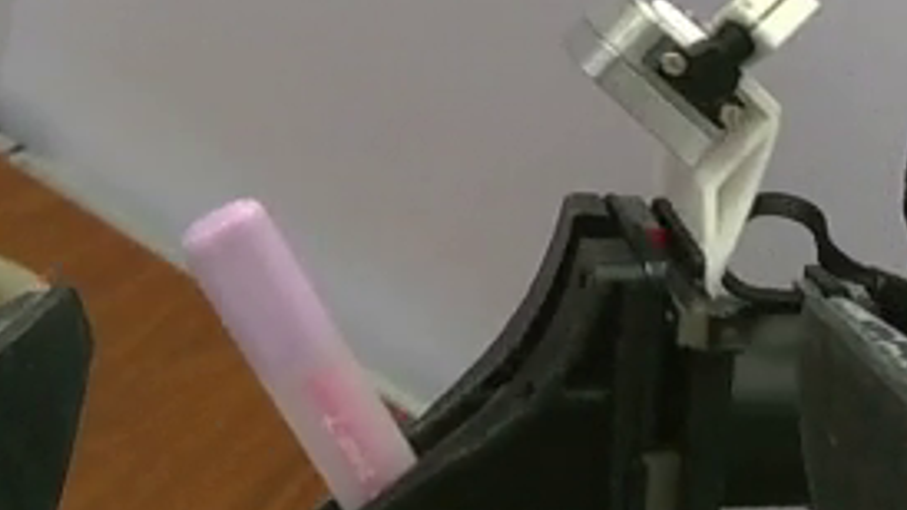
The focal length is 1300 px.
Find the depth of the lilac-pink pen. Use centimeters. Answer in JSON.
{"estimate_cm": 30.8}

open gripper how much for the lilac-pink pen? Use centimeters. Answer in JSON.
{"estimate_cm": 2.3}

